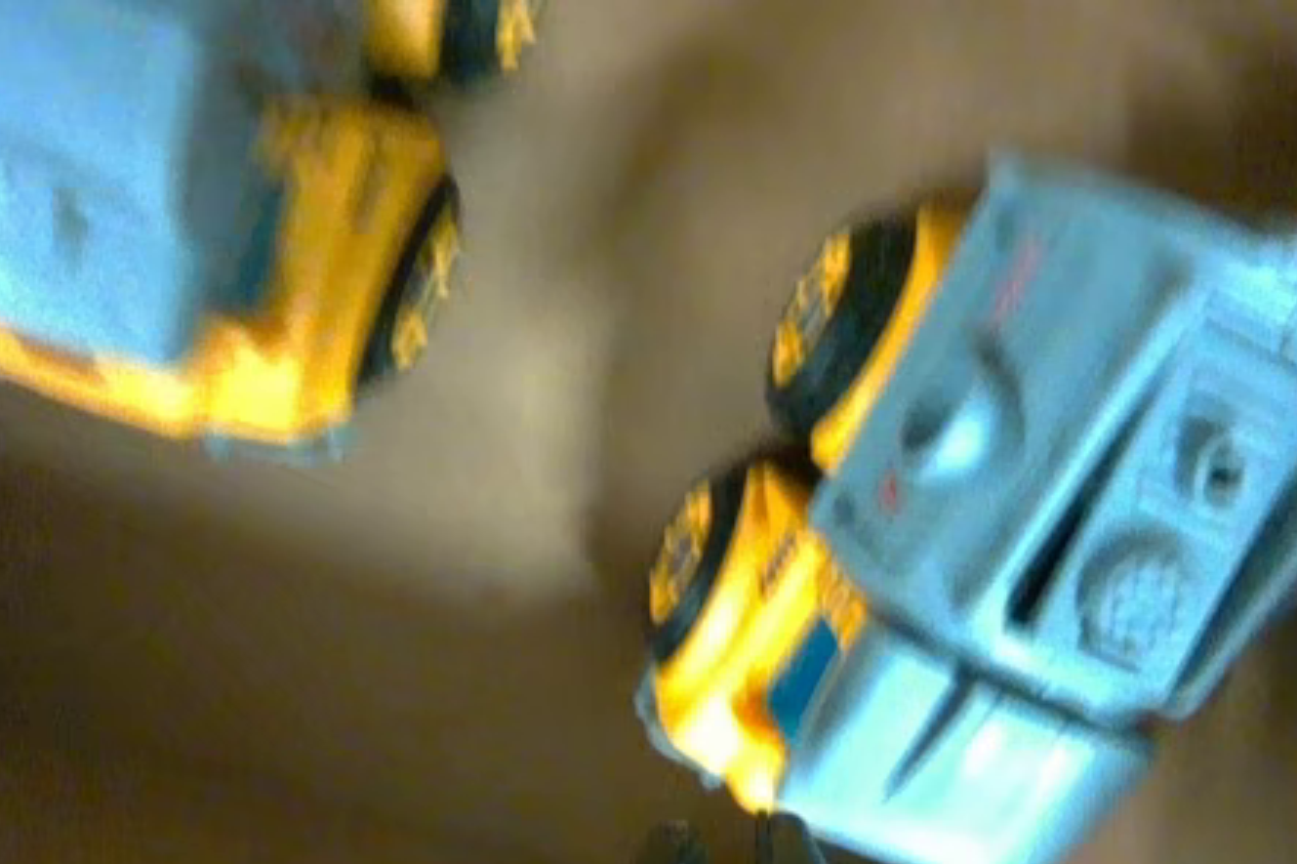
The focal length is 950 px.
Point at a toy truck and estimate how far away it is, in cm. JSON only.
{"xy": [1090, 393], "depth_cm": 9.3}
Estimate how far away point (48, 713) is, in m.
0.173
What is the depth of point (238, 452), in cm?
15.7
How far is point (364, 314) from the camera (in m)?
0.113
